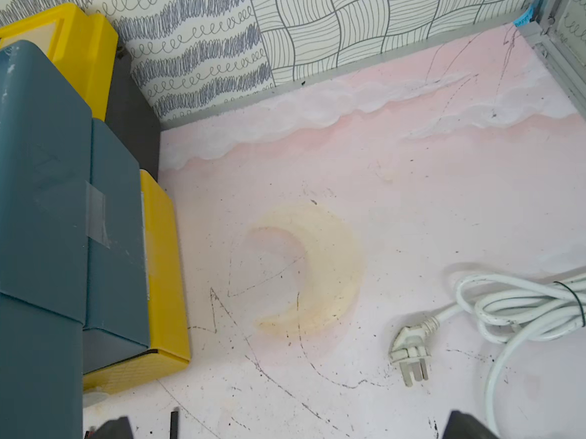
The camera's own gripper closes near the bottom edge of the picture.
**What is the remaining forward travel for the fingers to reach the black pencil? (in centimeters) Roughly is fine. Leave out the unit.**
16

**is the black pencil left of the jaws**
yes

